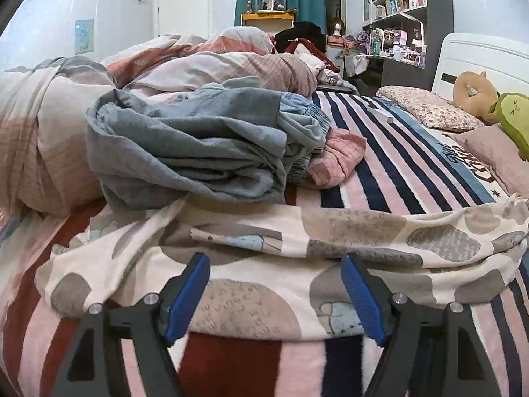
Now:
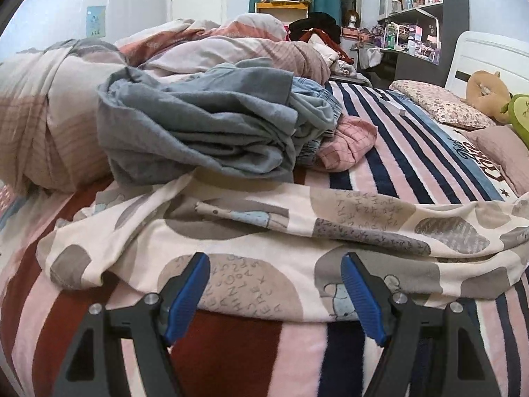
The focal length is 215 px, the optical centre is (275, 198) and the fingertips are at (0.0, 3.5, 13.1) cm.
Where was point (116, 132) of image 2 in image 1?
[106, 158]
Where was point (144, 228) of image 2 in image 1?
[141, 256]
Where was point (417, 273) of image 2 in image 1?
[410, 285]
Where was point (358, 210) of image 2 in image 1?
[350, 228]
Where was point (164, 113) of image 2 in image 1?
[153, 140]
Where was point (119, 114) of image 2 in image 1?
[109, 142]
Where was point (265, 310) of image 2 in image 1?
[264, 331]
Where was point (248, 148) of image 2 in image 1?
[239, 172]
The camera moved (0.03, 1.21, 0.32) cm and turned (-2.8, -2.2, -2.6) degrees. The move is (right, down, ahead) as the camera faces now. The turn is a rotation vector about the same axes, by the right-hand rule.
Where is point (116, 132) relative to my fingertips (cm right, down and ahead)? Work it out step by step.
Match in image 1: (106, 158)
Lens distortion: too large to triangulate
Estimated depth ~ 17.3 cm
Right of the camera ~ -16.8 cm
Down from the camera ~ -7.0 cm
From the fingertips = (right, down, depth) - fingertips = (-16.8, -7.0, 17.3) - (0.0, 3.5, 13.1) = (-16.8, -10.5, 4.2) cm
Between the fingers? no
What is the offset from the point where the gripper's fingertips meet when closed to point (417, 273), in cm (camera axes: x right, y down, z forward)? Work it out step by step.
Match in image 1: (410, 285)
Lens distortion: too large to triangulate
Estimated depth ~ 14.6 cm
Right of the camera ~ 12.1 cm
Down from the camera ~ 6.4 cm
From the fingertips = (right, down, depth) - fingertips = (12.1, 6.4, 14.6) - (0.0, 3.5, 13.1) = (12.1, 2.9, 1.5) cm
Between the fingers? no
